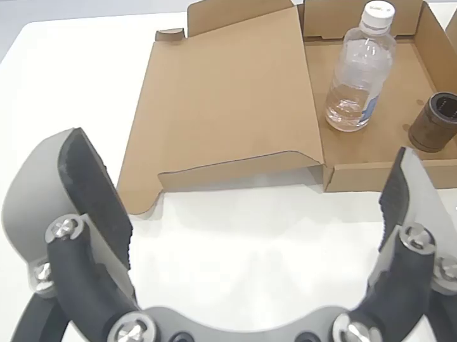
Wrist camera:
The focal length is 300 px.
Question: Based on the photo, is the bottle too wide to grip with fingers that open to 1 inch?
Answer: Yes

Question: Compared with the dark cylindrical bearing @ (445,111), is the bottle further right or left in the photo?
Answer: Left

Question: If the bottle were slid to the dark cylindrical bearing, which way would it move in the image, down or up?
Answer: Down

